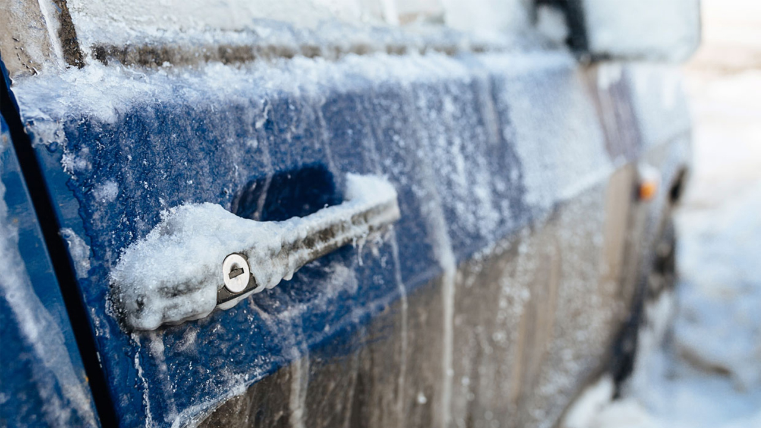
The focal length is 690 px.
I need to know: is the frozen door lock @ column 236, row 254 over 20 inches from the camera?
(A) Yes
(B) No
B
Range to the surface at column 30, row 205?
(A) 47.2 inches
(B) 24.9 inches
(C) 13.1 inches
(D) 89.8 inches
C
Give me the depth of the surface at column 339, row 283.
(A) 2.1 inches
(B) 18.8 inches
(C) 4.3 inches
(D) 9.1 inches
B
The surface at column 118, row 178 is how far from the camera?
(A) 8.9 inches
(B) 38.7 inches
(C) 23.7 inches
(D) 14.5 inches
D
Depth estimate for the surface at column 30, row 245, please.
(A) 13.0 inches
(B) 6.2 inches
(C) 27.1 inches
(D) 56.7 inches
A
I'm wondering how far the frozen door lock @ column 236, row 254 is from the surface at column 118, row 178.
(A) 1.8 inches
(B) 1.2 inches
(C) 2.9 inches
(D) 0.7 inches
C
